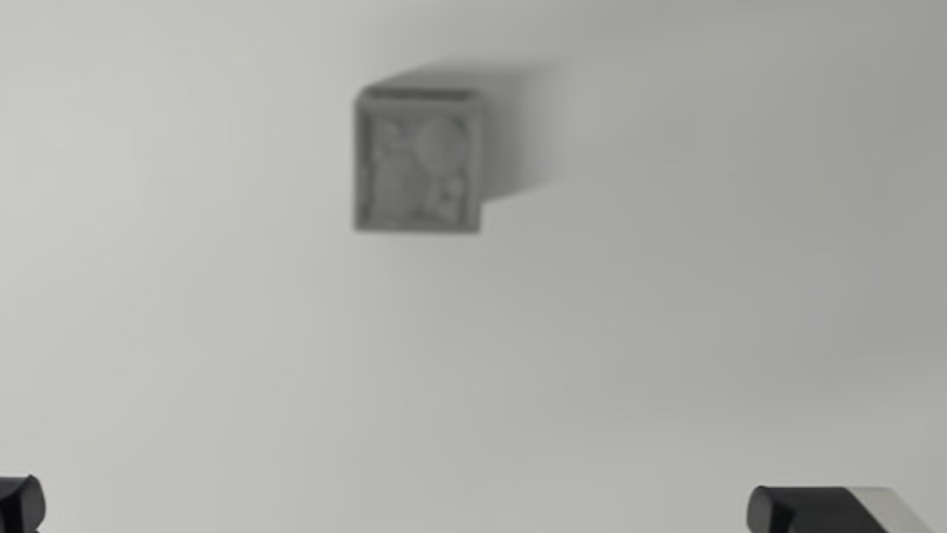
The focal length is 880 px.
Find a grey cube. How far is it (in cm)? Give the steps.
Location: (418, 134)
Edges: (356, 157), (481, 161)
Size in pixels = √((481 - 356)² + (161 - 157)²) = 125 px
Real size ≈ 5.1 cm
Distance = focal length · real size / size in pixels = 880 · 5.1 / 125 = 35.9 cm
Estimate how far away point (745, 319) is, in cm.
43.0
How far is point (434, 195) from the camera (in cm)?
36.2
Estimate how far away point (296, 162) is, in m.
0.409
